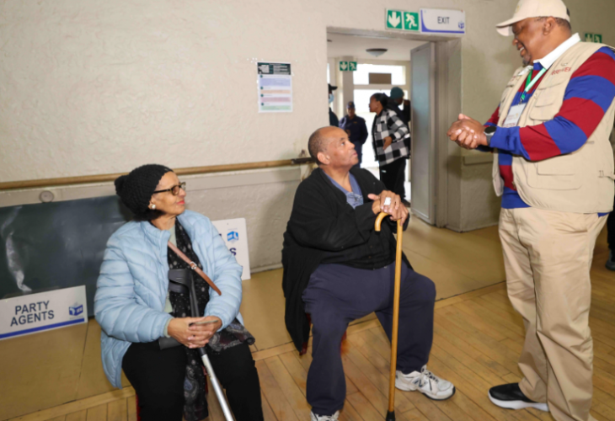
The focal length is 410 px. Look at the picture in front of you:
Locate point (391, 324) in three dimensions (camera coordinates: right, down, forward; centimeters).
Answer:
(38, 52, 186)

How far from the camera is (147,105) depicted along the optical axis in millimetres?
2863

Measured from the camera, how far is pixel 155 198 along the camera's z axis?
5.16 ft

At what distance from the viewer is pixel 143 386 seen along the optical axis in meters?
1.33

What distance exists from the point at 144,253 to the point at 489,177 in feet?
12.8

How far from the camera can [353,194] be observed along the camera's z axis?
1918 millimetres

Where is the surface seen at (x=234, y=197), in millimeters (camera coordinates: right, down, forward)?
(-582, -104, 3244)

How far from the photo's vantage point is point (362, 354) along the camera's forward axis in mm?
2197

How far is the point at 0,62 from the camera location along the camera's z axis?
8.13ft

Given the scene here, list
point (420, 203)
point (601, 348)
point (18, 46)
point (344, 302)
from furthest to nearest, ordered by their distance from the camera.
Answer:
point (420, 203), point (18, 46), point (601, 348), point (344, 302)

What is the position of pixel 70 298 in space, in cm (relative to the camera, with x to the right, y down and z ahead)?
(-157, 58, 269)

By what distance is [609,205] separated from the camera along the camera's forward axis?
149 centimetres

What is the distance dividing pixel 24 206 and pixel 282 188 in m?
1.80

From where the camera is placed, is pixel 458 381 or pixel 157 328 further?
pixel 458 381

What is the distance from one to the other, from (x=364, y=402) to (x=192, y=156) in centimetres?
210

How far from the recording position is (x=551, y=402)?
162cm

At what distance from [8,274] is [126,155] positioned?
105 cm

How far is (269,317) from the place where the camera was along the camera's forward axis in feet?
8.73

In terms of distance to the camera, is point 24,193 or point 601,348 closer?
point 601,348

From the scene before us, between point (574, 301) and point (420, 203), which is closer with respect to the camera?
point (574, 301)

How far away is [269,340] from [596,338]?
1.80m

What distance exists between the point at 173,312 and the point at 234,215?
69.2 inches

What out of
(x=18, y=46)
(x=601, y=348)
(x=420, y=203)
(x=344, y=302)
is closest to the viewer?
(x=344, y=302)
